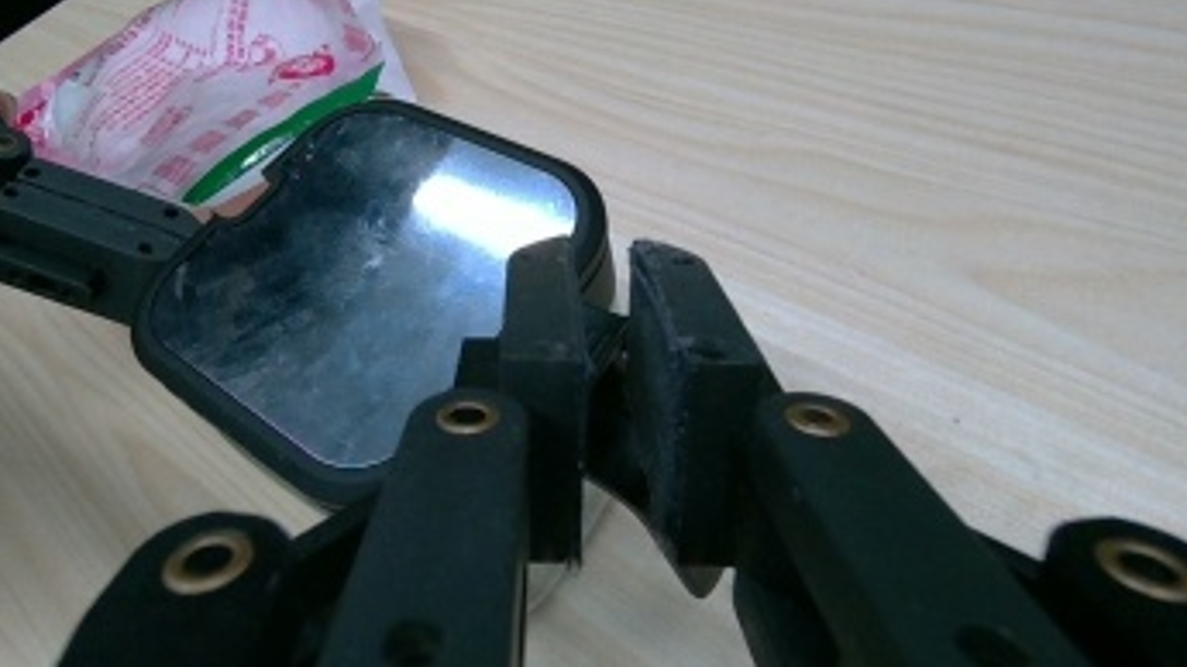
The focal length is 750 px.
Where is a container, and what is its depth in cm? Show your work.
Position in the image: (359, 297)
Edges: (228, 434), (529, 151)
Size in pixels = √((529 − 228)² + (434 − 151)²) = 413 px
Physical size ≈ 6.6 cm
Distance from the camera = focal length × physical size ÷ size in pixels = 750 × 6.6 ÷ 413 = 12.0 cm
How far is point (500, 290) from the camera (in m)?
0.108
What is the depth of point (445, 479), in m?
0.061
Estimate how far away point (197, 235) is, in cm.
13.7
